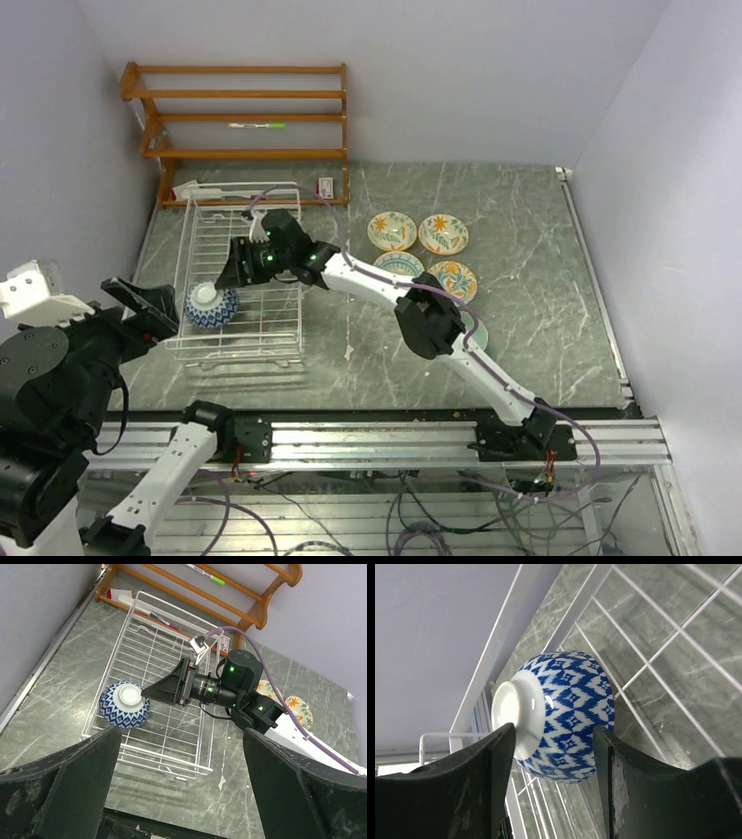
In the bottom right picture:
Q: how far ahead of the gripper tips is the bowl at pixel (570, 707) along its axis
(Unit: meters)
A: About 0.009 m.
